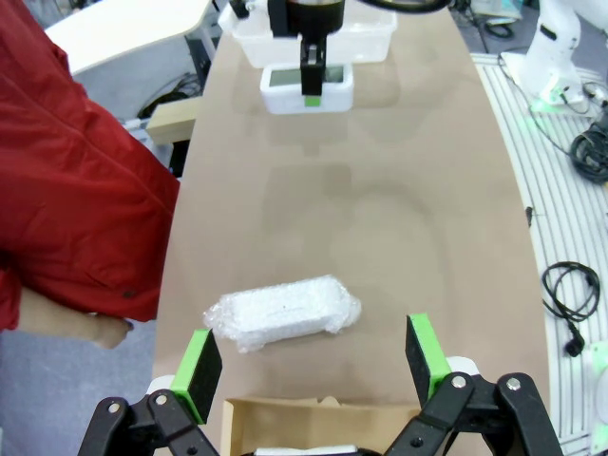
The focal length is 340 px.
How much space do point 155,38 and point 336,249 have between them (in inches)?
32.59

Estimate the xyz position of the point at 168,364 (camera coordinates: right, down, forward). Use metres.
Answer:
(-0.211, 0.199, 0.469)

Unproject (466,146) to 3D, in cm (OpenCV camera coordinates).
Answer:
(28.3, -15.4, 55.6)

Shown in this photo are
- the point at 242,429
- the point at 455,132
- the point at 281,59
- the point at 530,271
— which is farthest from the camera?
the point at 281,59

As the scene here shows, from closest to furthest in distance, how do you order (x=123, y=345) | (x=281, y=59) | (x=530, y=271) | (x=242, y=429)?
1. (x=242, y=429)
2. (x=530, y=271)
3. (x=281, y=59)
4. (x=123, y=345)

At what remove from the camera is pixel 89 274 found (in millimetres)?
572

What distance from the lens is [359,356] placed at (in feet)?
1.46

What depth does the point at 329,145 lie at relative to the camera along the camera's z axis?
587mm

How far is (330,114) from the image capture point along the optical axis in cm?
61.7

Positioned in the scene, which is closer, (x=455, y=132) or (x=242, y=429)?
(x=242, y=429)

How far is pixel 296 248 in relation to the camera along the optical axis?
1.705 ft

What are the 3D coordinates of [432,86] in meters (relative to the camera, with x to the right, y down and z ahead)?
(0.251, -0.294, 0.620)

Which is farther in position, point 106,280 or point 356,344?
point 106,280

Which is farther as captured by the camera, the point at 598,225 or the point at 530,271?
the point at 598,225

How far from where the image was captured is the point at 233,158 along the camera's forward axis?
60.2cm

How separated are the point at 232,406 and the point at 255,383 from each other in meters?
0.09

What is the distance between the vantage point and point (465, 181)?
1.738ft

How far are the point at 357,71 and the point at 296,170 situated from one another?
27.0 cm

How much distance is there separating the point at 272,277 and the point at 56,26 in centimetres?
166.5

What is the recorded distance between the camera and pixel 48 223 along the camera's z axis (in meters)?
0.46

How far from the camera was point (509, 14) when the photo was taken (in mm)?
2030

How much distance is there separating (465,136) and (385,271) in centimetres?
29.9

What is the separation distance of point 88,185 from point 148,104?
185.1cm
